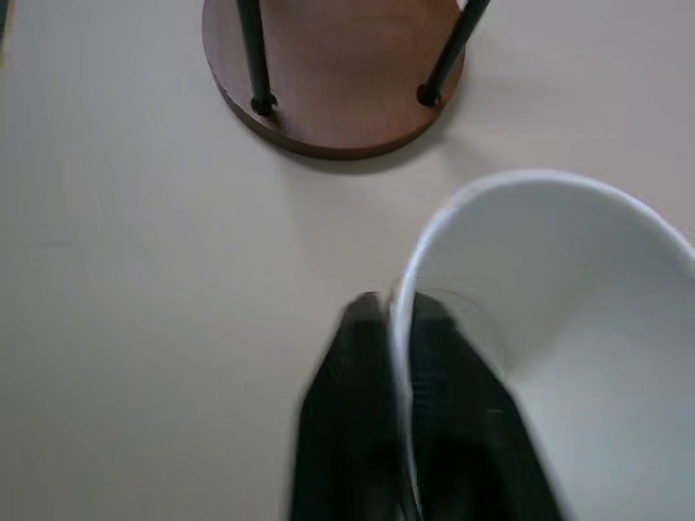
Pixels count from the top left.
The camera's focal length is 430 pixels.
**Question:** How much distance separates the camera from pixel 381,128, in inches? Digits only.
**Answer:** 6.6

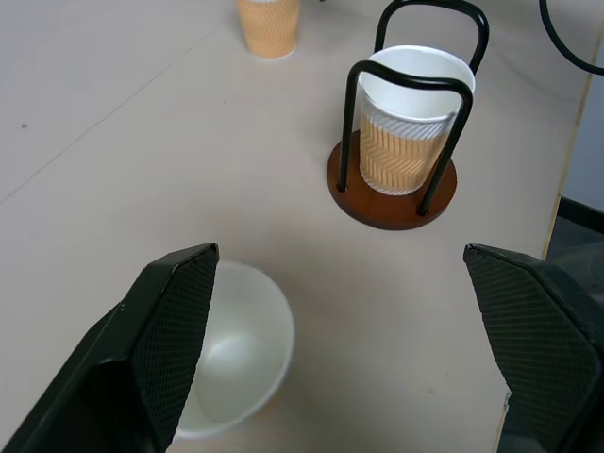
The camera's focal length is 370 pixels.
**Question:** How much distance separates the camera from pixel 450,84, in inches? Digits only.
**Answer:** 7.4

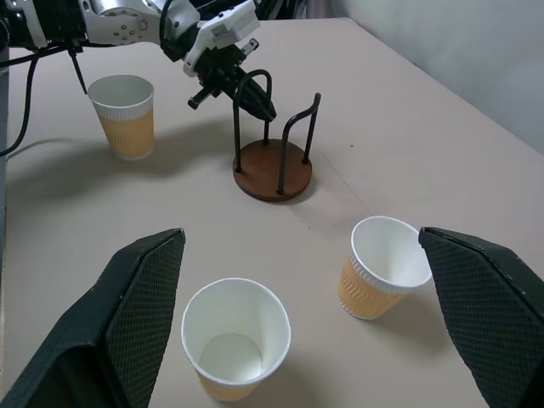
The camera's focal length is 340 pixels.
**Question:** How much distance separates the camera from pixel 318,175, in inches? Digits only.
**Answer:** 18.3

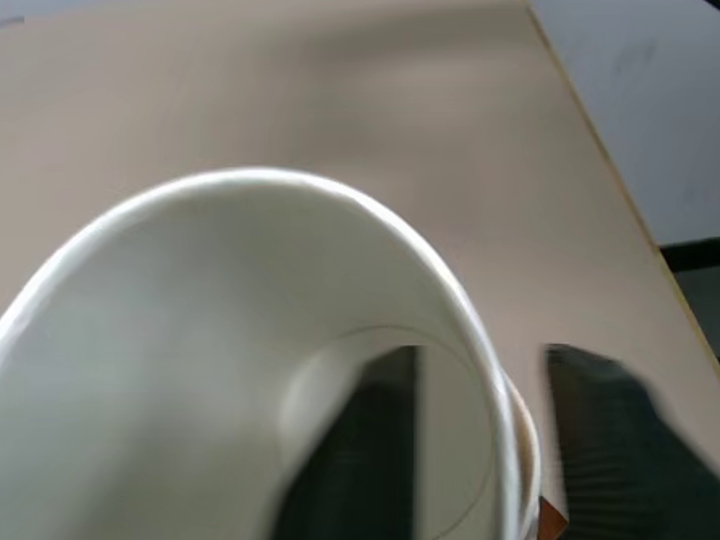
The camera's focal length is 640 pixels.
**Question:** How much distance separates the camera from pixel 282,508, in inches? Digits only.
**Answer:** 2.7

